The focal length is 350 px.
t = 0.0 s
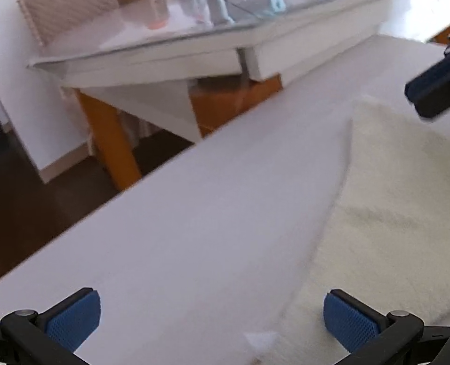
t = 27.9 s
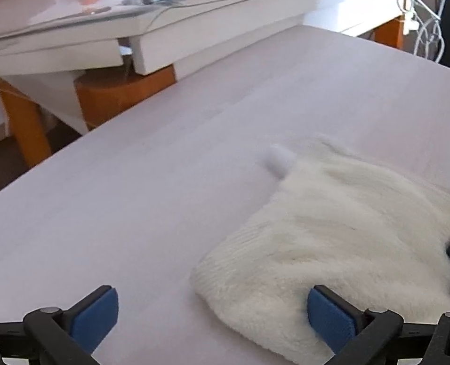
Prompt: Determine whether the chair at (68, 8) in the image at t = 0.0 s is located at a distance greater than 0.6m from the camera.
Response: yes

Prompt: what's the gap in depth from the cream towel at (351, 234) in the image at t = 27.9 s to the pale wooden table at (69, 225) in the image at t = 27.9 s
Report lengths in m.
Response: 0.040m

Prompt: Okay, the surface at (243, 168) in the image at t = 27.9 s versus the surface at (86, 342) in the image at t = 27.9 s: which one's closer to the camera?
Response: the surface at (86, 342) in the image at t = 27.9 s

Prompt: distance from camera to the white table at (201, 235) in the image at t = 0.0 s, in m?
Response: 0.247m

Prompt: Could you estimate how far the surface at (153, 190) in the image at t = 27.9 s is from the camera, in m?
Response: 0.238m

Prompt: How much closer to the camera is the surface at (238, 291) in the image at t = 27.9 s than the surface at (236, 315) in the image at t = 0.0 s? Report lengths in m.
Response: 0.029m

